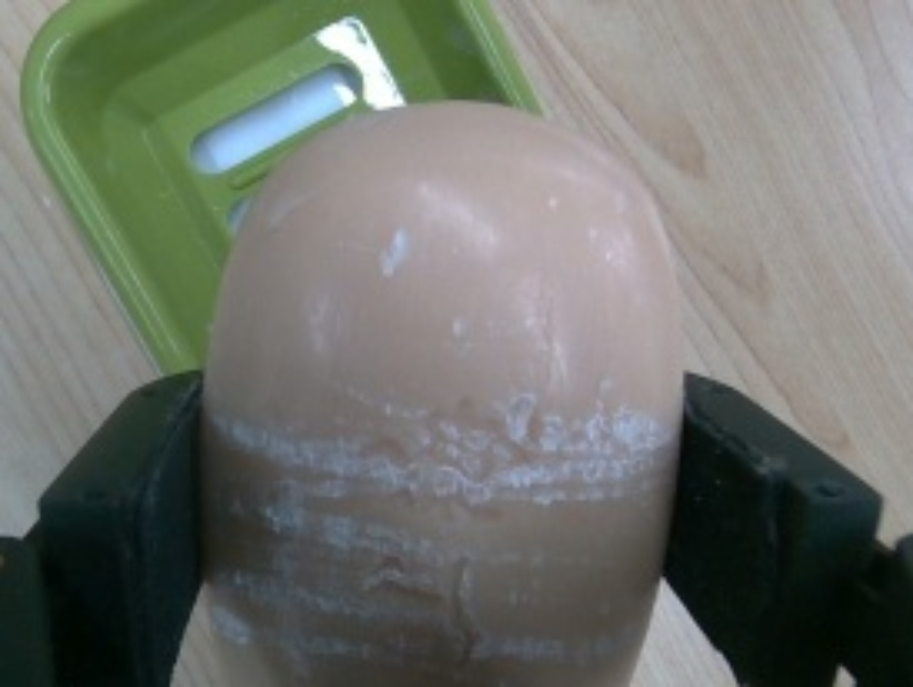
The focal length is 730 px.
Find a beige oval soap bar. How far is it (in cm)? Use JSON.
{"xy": [441, 371], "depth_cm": 7.5}
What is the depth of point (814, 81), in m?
0.18
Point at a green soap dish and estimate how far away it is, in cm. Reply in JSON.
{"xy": [178, 88], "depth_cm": 16.4}
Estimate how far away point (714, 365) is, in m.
0.19
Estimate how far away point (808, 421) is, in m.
0.19
